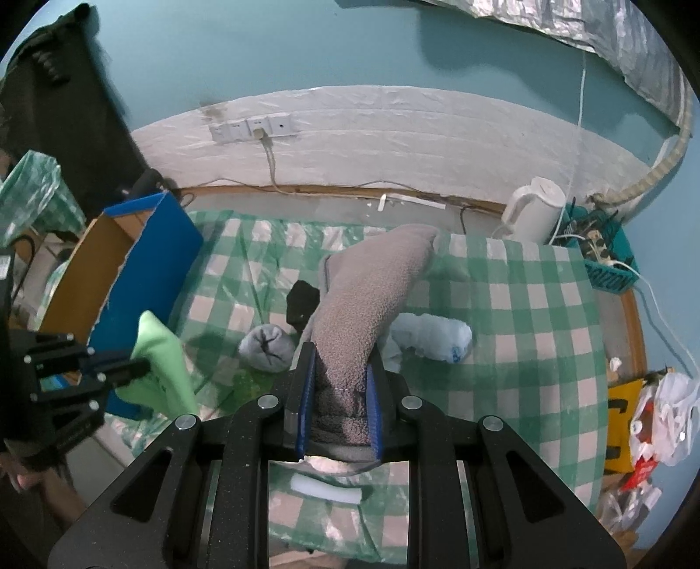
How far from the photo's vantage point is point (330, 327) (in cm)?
10.6

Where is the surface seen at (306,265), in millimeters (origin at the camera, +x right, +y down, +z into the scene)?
(-42, -24, 357)

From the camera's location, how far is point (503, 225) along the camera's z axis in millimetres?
679

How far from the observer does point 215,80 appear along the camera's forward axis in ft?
2.039

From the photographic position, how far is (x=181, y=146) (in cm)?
88.7

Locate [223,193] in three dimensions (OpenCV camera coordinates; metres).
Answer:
(-0.509, -0.399, 1.074)

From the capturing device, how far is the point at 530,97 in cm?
45.6

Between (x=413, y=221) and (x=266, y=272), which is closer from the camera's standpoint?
(x=266, y=272)

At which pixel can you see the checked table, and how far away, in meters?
(525, 307), 0.292 meters

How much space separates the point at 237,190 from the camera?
1.056m

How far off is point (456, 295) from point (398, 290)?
0.236 meters

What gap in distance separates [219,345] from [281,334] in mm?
97

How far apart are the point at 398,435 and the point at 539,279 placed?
354mm

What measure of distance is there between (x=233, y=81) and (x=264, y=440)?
0.935 m

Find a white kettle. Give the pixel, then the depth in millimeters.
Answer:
[534, 210], 578 millimeters

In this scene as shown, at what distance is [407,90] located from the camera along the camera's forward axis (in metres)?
0.577

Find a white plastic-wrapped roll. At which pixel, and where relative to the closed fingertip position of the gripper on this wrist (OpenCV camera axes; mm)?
(433,337), offset (94, 18, 126)

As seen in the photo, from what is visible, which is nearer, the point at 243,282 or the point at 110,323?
the point at 110,323

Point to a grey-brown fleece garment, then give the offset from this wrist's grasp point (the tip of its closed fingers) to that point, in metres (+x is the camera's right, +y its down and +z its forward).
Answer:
(372, 285), offset (0.013, -0.036, -0.018)

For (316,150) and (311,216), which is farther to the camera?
(311,216)

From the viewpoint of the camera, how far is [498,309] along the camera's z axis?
0.300m
